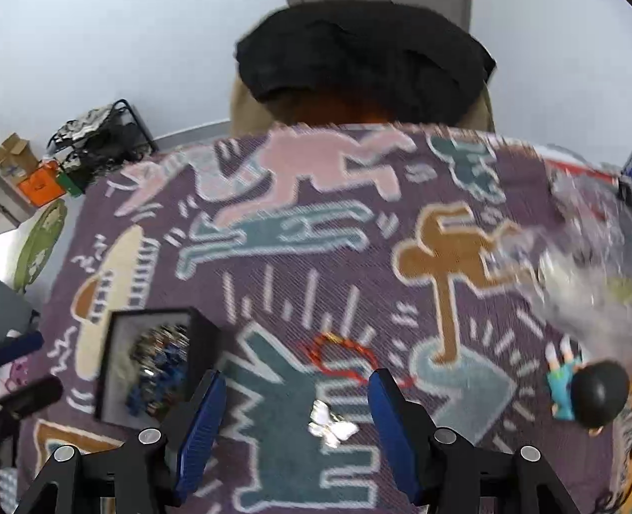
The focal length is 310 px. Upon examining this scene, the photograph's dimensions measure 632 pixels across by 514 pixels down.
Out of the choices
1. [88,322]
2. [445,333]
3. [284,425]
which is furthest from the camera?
[88,322]

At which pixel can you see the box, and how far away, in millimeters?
[111,369], 239 millimeters

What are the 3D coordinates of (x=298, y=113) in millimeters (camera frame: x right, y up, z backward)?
(-31, 288, -569)

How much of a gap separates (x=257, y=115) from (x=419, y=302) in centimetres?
46.5

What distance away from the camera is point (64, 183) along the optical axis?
165.5 cm

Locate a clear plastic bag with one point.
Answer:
(611, 274)

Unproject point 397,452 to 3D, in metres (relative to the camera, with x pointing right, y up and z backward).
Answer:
(0.025, -0.055, -0.074)

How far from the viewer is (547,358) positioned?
0.237 m

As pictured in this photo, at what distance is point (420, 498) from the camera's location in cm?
5.5

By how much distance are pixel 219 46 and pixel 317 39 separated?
1.184 meters

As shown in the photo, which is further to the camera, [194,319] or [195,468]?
[194,319]

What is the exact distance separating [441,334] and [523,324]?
99 millimetres

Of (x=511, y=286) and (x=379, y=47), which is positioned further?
(x=379, y=47)

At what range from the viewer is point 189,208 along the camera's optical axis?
0.400 meters

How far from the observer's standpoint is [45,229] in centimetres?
164.6

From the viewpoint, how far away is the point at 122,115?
57.00 inches

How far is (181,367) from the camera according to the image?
0.835ft

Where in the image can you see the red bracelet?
[344,357]

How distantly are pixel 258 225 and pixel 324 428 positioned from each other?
239mm

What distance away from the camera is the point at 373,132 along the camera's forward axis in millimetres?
404
